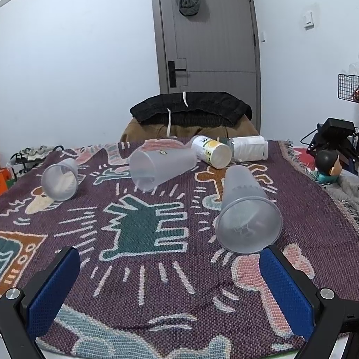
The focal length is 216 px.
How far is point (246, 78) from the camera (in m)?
1.60
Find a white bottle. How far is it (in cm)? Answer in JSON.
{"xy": [250, 148], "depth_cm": 50.9}
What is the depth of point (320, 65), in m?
0.74
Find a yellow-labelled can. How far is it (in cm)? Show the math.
Location: (211, 152)
Opposite edges: (205, 161), (216, 140)
Span in the image = √((216 − 205)² + (161 − 140)²) = 24 px
Actual span ≈ 5.8 cm
Depth = focal length × actual span / span in the image = 216 × 5.8 / 24 = 52.2 cm
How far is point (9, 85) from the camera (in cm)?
161.5
